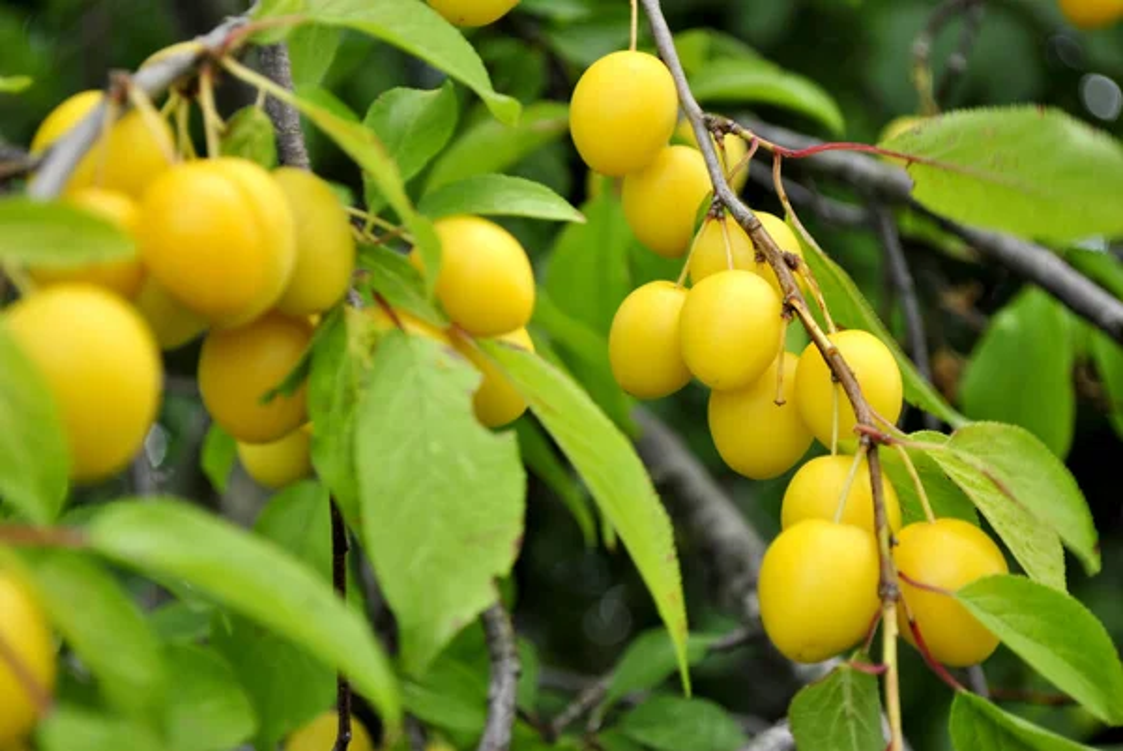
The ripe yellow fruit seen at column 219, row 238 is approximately 2.7 centimeters in width.
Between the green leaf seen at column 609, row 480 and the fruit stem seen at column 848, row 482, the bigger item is the green leaf.
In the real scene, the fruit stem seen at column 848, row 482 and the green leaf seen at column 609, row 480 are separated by 5.0 centimeters, point to point.
